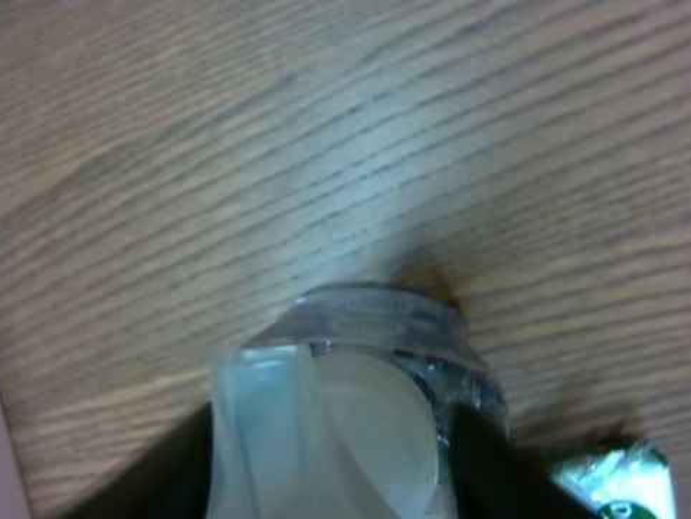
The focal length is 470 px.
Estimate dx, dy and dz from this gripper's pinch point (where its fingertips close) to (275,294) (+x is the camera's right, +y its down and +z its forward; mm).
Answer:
(-31, -17, 136)

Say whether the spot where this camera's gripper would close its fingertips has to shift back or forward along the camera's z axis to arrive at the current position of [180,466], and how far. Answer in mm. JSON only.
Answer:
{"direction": "back", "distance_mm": 27}

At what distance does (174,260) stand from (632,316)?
0.218 metres

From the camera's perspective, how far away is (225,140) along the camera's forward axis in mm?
226

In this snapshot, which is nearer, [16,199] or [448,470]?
[448,470]

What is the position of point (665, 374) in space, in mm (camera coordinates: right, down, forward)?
(143, 51, 212)

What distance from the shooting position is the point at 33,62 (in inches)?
9.21

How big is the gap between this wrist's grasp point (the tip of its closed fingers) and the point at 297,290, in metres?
0.137

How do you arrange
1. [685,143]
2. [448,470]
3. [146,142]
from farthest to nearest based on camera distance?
1. [146,142]
2. [685,143]
3. [448,470]

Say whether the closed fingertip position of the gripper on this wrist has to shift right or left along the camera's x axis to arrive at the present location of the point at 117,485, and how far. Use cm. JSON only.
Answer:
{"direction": "left", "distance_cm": 2.7}

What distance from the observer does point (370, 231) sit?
0.728 ft

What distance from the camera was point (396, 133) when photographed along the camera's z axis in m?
0.216

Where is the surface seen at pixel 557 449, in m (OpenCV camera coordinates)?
(0.099, 0.088, 0.221)

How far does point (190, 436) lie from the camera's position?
7.5cm

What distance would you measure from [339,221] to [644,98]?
14.2 centimetres

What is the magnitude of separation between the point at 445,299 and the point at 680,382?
0.109 metres

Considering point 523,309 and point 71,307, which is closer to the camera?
point 523,309

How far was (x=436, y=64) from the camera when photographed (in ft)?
0.692

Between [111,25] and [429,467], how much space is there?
9.70 inches

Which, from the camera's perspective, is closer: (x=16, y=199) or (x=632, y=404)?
(x=632, y=404)

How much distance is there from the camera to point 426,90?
0.212 meters

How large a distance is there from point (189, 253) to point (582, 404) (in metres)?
0.201

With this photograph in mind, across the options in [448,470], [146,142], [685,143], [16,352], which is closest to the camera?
[448,470]

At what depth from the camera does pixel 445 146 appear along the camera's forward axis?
0.214 meters

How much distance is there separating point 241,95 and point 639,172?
0.601 ft

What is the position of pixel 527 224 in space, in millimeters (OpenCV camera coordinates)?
(82, -16, 213)

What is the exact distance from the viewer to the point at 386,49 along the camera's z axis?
0.213m
